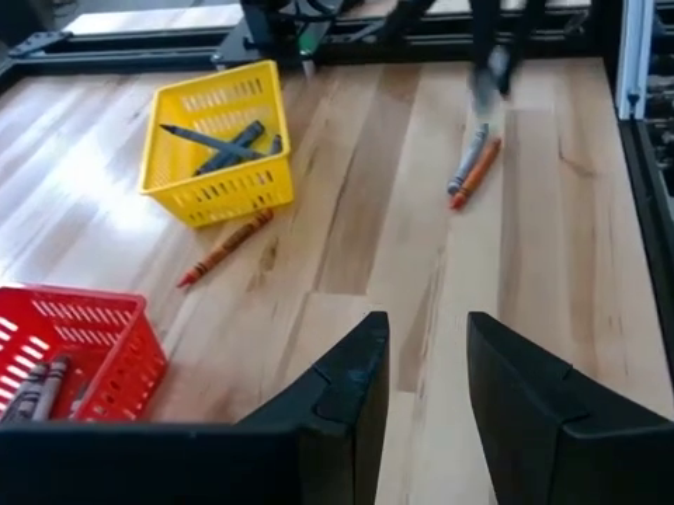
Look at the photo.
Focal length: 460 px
(1) If a box is put right beside the red crayon at column 226, row 248 on its right-hand side in the picture, is it horizontally closer to the orange crayon at column 485, row 167 than the red crayon at column 226, row 248 is?
A: yes B: no
Solution: A: yes
(2) Were the red crayon at column 226, row 248 and the orange crayon at column 485, row 167 swapped, would the camera then see the red crayon at column 226, row 248 to the left or right of the orange crayon at column 485, row 167?
A: left B: right
Solution: B: right
(3) Assuming grippers parked at each side edge of the image and the closer one picks things up, will the right gripper pick up the yellow basket at column 221, row 140?
A: yes B: no
Solution: B: no
(4) If an object at the centre and the yellow basket at column 221, row 140 were listed from right to left, would the yellow basket at column 221, row 140 be listed after or before the centre object?
A: after B: before
Solution: A: after
